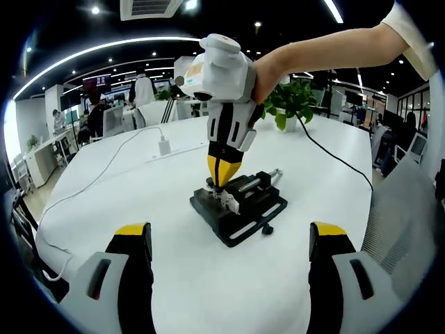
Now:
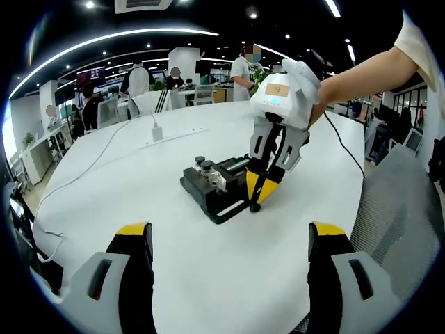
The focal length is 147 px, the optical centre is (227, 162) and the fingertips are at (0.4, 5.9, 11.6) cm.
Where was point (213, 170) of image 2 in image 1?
[225, 192]
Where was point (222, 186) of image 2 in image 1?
[234, 209]
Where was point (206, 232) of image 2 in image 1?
[217, 254]
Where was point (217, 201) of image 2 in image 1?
[229, 225]
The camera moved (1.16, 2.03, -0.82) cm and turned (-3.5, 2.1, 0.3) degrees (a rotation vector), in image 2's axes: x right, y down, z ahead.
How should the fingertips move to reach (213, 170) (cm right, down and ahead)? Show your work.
Match in image 1: (225, 192)
Lens distortion: small
With the camera's turn undone = (225, 192) rotated by (3.5, -2.1, -0.3) degrees = (220, 183)
Parallax in y = 183 − 170 = 13 px
Pixels from centre = 183 − 162 = 21 px
Depth = (focal length × move down − pixels from centre × move ahead) ÷ parallax = (147 × 2.03 − 21 × (-0.82)) ÷ 13 = (298.41 − (-17.22)) ÷ 13 = 315.63 ÷ 13 = 24.3 cm
Right of the camera = (x − centre x) × depth ÷ focal length = (213 − 227) × 24.3 ÷ 147 = -2.3 cm
Down from the camera = (y − centre y) × depth ÷ focal length = (170 − 162) × 24.3 ÷ 147 = 1.3 cm
Offset = (right, down, depth) − fingertips = (-2.3, 1.3, 24.3) − (0.4, 5.9, 11.6) = (-2.7, -4.6, 12.7) cm
Between the fingers? no
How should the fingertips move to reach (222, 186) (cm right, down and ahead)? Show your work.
Match in image 1: (234, 209)
Lens distortion: too large to triangulate
Depth by eye ≈ 22.9 cm
Right of the camera = (x − centre x) × depth ÷ focal length = (222 − 227) × 22.9 ÷ 147 = -0.8 cm
Down from the camera = (y − centre y) × depth ÷ focal length = (186 − 162) × 22.9 ÷ 147 = 3.7 cm
Offset = (right, down, depth) − fingertips = (-0.8, 3.7, 22.9) − (0.4, 5.9, 11.6) = (-1.2, -2.2, 11.3) cm
Between the fingers? no
